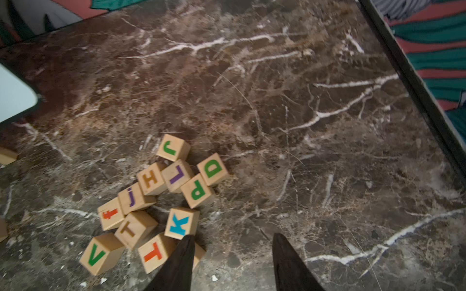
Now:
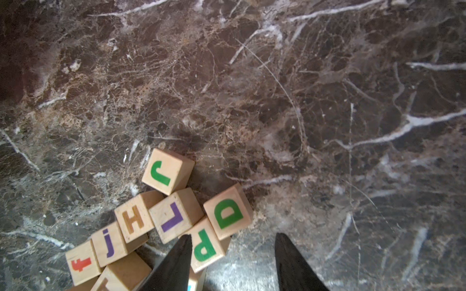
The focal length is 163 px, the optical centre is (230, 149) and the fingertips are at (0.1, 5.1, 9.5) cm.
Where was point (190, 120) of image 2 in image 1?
[188, 120]
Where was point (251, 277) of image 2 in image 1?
[229, 219]
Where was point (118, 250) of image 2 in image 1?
[138, 200]
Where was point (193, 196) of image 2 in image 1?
[189, 167]
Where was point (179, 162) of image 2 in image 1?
[182, 140]
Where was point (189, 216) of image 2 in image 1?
[188, 173]
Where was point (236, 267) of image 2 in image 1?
[219, 213]
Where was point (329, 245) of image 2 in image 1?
[278, 191]
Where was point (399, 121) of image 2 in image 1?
[312, 115]
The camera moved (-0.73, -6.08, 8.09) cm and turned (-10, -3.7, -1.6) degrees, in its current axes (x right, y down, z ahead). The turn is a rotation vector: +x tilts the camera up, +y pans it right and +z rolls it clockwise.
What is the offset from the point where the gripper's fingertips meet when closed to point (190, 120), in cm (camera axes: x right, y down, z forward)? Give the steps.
Same point in image 1: (188, 120)
Lens distortion: small
With the camera's turn undone = (188, 120) rotated by (10, 3.7, 1.6) degrees = (199, 89)
Parallax in y = 89 − 120 = -31 px
Pixels from centre = 89 − 149 = -60 px
Depth = (focal length × move down − pixels from centre × move ahead) / parallax = (163 × (-6.08) − (-60) × 8.09) / (-31) = (-991.04 − (-485.4)) / (-31) = -505.64 / (-31) = 16.3 cm
Right of the camera ≈ -4.0 cm
Down from the camera ≈ -2.7 cm
Offset = (right, down, depth) − fingertips = (-4.0, -2.7, 16.3) − (0.1, 5.1, 9.5) = (-4.1, -7.8, 6.8) cm
If I closed now, would that point be between the fingertips? no
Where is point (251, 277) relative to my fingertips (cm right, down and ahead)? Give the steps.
Same point in image 1: (229, 219)
Lens distortion: small
With the camera's turn undone = (229, 219) rotated by (10, 3.7, 1.6) degrees = (238, 188)
Parallax in y = 188 − 277 = -89 px
Pixels from centre = 188 − 149 = 39 px
Depth = (focal length × move down − pixels from centre × move ahead) / parallax = (163 × (-6.08) − 39 × 8.09) / (-89) = (-991.04 − 315.51) / (-89) = -1306.55 / (-89) = 14.7 cm
Right of the camera ≈ 1.8 cm
Down from the camera ≈ 10.8 cm
Offset = (right, down, depth) − fingertips = (1.8, 10.8, 14.7) − (0.1, 5.1, 9.5) = (1.7, 5.7, 5.2) cm
If I closed now, would that point be between the fingertips? no
